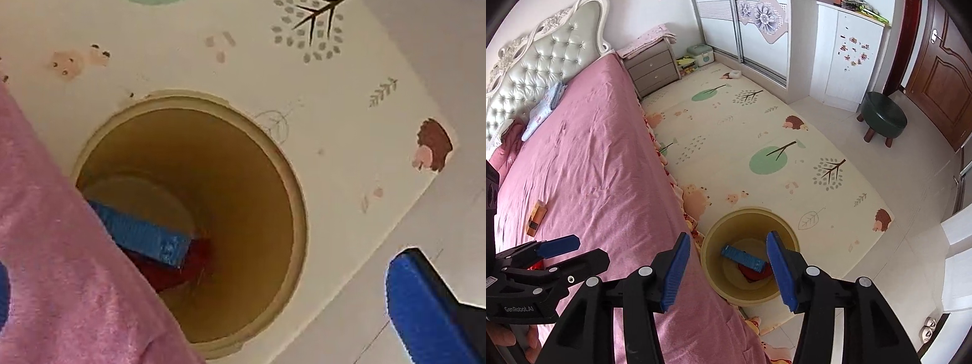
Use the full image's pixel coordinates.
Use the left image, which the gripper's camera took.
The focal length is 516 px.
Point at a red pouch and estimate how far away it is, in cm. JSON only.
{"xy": [174, 272], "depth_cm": 74.0}
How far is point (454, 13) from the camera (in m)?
1.282
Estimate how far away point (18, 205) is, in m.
0.256
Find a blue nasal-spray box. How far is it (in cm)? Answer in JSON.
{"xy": [139, 229], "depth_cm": 67.9}
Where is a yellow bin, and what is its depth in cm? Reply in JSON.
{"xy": [262, 165], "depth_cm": 61.9}
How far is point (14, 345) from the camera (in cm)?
22.5
